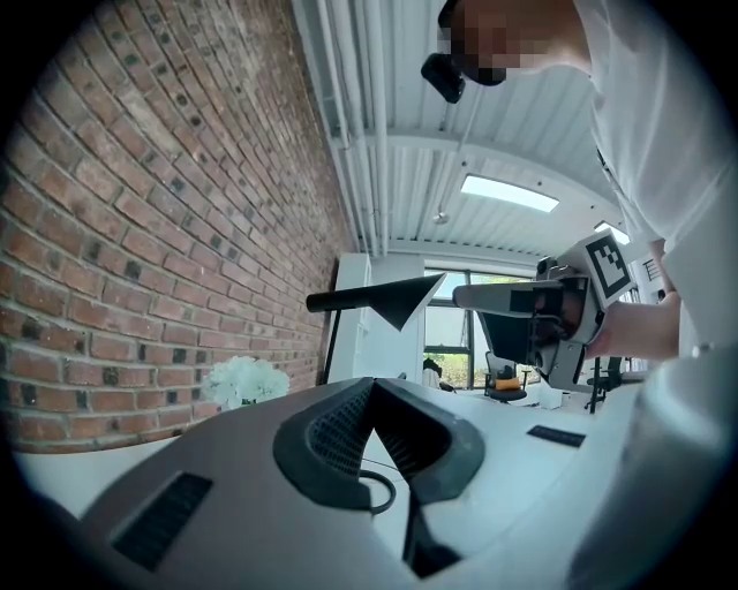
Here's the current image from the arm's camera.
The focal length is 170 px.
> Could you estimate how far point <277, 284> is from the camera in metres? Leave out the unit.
0.79
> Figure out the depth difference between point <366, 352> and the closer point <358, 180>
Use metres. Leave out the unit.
0.96
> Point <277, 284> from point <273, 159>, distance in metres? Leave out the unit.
0.58
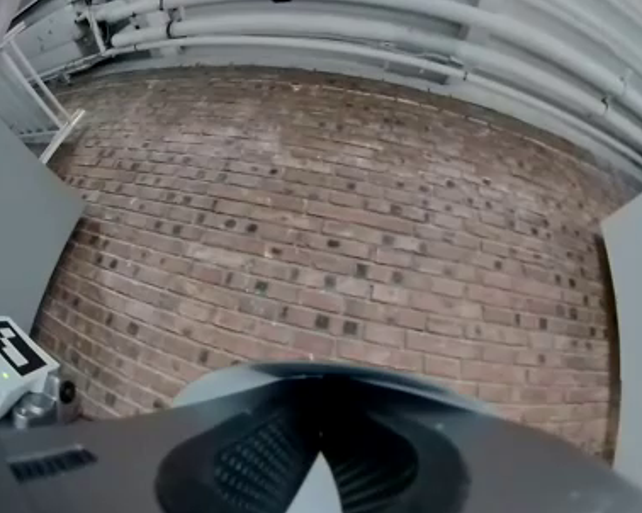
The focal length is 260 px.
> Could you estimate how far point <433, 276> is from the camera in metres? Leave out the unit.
0.76
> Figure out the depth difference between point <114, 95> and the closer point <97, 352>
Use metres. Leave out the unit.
0.52
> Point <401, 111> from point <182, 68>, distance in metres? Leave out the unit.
1.32
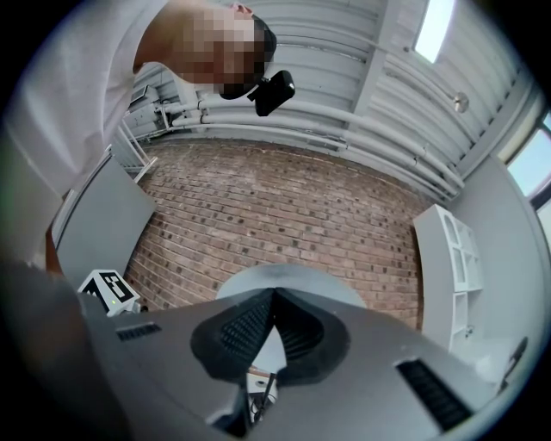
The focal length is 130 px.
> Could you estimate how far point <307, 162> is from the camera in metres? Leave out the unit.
1.15
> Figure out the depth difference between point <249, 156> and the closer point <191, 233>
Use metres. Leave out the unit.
0.38
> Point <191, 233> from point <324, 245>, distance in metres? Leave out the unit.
0.86
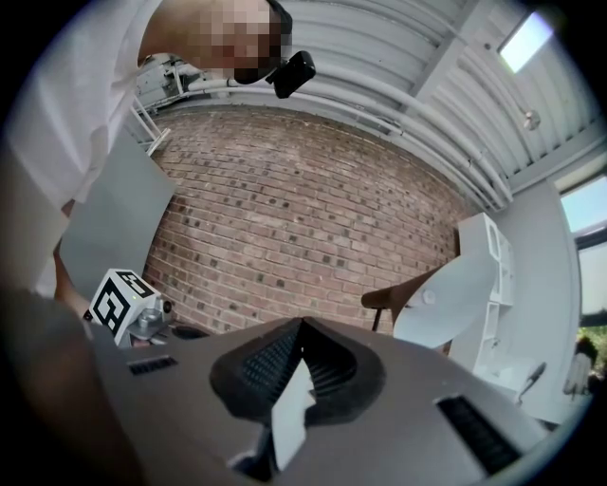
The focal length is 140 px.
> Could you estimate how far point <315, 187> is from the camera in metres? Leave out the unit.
0.83
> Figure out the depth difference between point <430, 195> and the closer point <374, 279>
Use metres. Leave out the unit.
0.23
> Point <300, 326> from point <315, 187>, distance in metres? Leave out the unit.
0.83
